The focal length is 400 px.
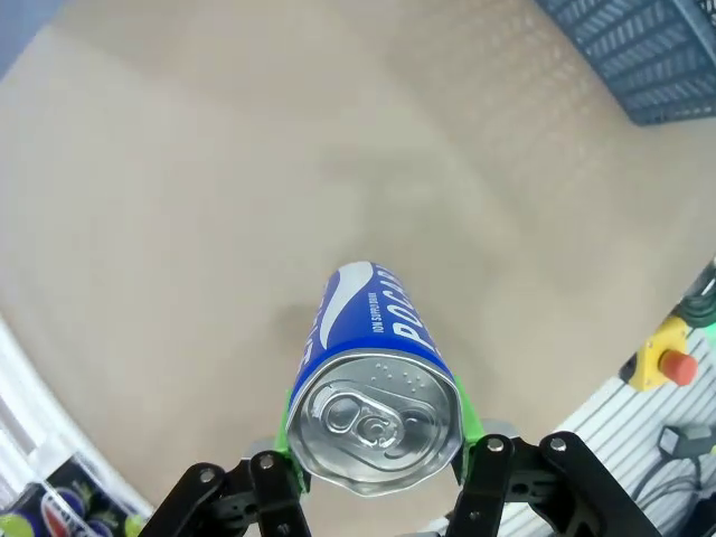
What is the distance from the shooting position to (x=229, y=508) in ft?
0.312

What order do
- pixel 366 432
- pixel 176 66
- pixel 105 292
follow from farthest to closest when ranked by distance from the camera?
pixel 105 292, pixel 176 66, pixel 366 432

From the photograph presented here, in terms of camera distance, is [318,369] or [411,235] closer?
[318,369]

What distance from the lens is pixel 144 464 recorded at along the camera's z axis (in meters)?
0.301

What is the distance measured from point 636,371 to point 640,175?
25.7cm

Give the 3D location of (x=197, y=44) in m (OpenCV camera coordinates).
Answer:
(-0.129, -0.188, 0.252)

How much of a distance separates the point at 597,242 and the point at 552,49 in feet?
0.523

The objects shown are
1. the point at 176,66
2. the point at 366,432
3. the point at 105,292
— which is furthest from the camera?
the point at 105,292

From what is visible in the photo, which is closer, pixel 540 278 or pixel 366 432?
pixel 366 432

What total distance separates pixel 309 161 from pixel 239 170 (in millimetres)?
50

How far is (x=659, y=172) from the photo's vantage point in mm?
276

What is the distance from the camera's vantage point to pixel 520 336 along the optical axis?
0.292m

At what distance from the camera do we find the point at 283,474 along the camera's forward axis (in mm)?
98

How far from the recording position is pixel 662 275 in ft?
0.950

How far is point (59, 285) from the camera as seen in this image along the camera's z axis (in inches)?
10.80

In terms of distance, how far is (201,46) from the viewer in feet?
0.828

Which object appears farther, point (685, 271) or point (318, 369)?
point (685, 271)

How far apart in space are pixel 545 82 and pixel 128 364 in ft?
1.311

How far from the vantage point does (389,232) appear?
27.8 centimetres

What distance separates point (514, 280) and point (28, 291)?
16.27 inches

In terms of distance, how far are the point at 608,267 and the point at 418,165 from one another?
0.174m

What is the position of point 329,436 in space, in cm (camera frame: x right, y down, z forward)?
(-1.1, 4.4, 11.5)

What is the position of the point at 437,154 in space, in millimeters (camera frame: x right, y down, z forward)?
(50, -95, 271)
